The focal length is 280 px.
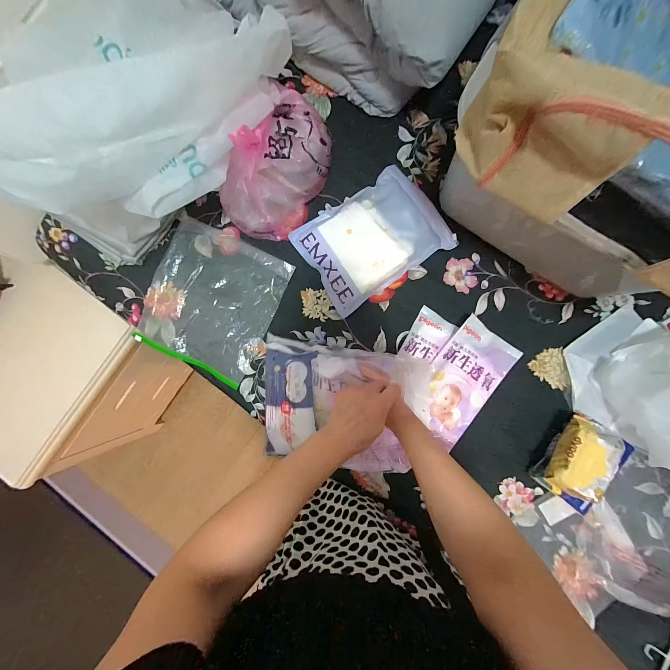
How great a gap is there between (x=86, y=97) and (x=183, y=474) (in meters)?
1.244

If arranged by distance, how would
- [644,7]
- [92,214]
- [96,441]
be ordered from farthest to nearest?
[96,441]
[92,214]
[644,7]

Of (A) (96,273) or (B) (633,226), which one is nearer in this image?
(B) (633,226)

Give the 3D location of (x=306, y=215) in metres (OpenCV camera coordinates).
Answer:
(-0.061, -0.254, 0.599)

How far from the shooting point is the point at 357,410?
349 mm

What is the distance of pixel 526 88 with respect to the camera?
0.248m

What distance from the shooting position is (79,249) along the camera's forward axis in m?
0.598

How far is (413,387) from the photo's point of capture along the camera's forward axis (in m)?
0.487

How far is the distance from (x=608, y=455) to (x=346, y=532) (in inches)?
17.80

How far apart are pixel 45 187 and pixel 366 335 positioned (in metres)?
0.509

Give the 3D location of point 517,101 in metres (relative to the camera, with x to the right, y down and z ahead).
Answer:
(0.168, -0.214, 0.259)

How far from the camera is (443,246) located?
22.05 inches

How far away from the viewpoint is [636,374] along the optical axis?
0.492 meters

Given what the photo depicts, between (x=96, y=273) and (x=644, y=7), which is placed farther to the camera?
(x=96, y=273)

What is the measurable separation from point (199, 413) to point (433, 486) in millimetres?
1079

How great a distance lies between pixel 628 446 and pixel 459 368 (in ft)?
1.018

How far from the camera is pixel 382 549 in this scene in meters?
0.396

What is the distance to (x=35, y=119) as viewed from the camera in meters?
0.292

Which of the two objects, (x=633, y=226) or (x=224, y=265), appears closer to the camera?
(x=633, y=226)

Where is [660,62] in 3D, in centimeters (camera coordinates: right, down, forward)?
(36.5, -30.5, 31.6)

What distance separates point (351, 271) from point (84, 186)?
40.2 centimetres

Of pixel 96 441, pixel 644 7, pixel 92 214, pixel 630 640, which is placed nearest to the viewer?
pixel 644 7

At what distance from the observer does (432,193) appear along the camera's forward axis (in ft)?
1.992
